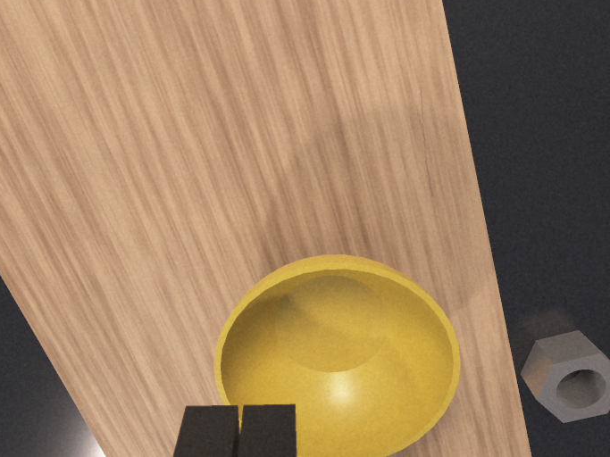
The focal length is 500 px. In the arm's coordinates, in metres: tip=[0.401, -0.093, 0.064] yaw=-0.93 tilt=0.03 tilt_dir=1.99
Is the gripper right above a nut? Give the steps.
Nut: pixel (575, 390)
Going straight down, the gripper lands at: (277, 189)
Offset right in the image ~ 0.156 m
Offset up in the image ~ -0.112 m
Image right, in the arm's axes = (cos(yaw), sin(yaw)) = (cos(-0.93), sin(-0.93)) = (0.598, -0.802)
Image up, in the arm's axes = (-sin(yaw), cos(yaw)) = (0.802, 0.598)
Move = offset right * image right + offset up * image up = 0.156 * (0.598, -0.802) + (-0.112) * (0.802, 0.598) = (0.003, -0.192) m
Target = tip + move = (0.401, -0.093) + (0.003, -0.192) = (0.404, -0.285) m
Distance to move = sqrt(0.003**2 + (-0.192)**2) = 0.192 m
Lined up (within 0.02 m)? 0.192 >= 0.02, so no
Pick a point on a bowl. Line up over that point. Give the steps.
Bowl: pixel (341, 355)
Going straight down, the gripper lands at: (277, 189)
Offset right in the image ~ 0.032 m
Offset up in the image ~ -0.093 m
Image right, in the arm's axes = (cos(yaw), sin(yaw)) = (cos(-0.93), sin(-0.93)) = (0.598, -0.802)
Image up, in the arm's axes = (-sin(yaw), cos(yaw)) = (0.802, 0.598)
Move = offset right * image right + offset up * image up = 0.032 * (0.598, -0.802) + (-0.093) * (0.802, 0.598) = (-0.055, -0.081) m
Target = tip + move = (0.401, -0.093) + (-0.055, -0.081) = (0.346, -0.174) m
Distance to move = sqrt((-0.055)**2 + (-0.081)**2) = 0.098 m
Lined up before the move (within 0.02 m)? 0.098 >= 0.02, so no
